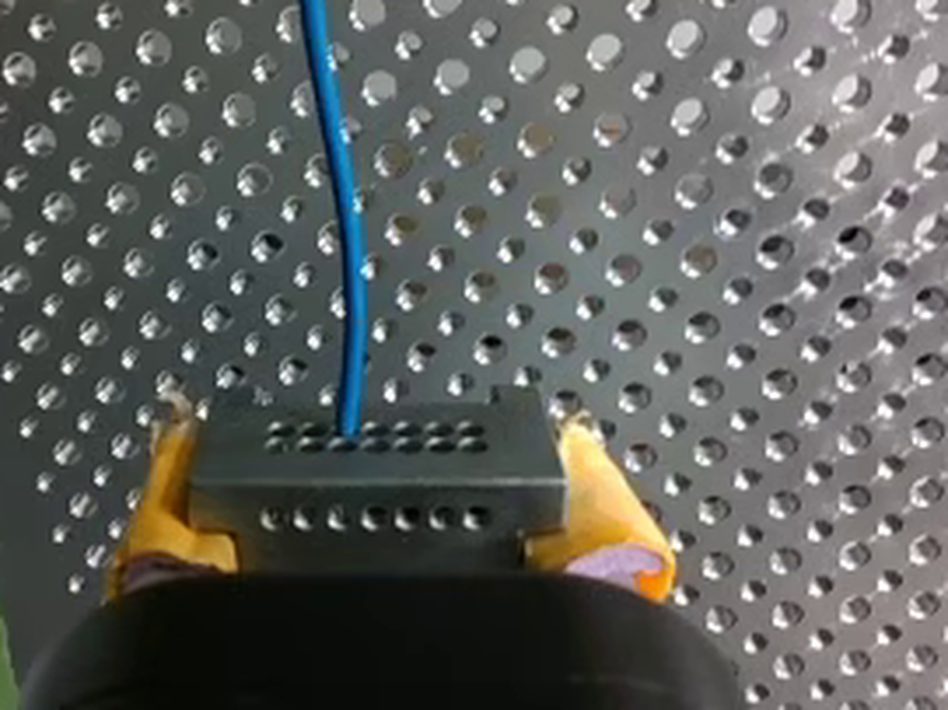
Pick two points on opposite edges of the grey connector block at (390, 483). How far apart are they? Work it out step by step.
Physical size ≈ 4.1 cm
Edge pixels: (189, 492), (560, 477)
Apparent size = √((560 - 189)² + (492 - 477)²) = 371 px
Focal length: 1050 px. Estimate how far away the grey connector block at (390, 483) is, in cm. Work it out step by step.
Distance from the camera = focal length · physical size / apparent size = 1050 · 4.1 / 371 = 11.6 cm
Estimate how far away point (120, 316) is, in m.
0.322
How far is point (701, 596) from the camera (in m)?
0.335
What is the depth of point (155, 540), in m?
0.118
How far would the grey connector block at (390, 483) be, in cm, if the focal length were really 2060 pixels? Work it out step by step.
Distance from the camera = focal length · physical size / apparent size = 2060 · 4.1 / 371 = 22.8 cm
